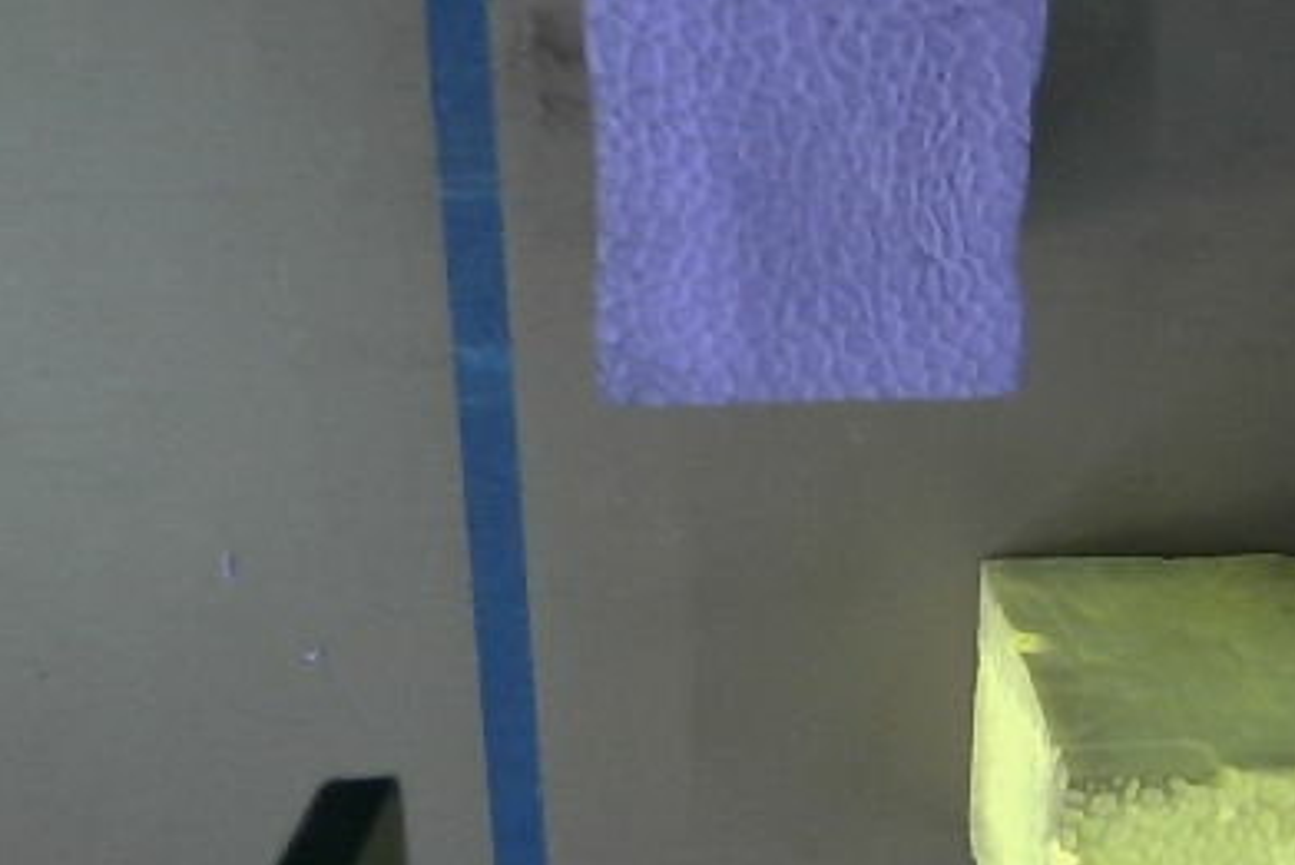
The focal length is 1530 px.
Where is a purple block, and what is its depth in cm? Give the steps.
Pixel: (809, 81)
Edge pixels: (597, 159), (1025, 159)
Apparent size = 1025 - 597 = 428 px
Physical size ≈ 5.4 cm
Depth = focal length · physical size / apparent size = 1530 · 5.4 / 428 = 19.3 cm
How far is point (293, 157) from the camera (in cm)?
25.4
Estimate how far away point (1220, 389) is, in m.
0.274
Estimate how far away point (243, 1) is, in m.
0.246
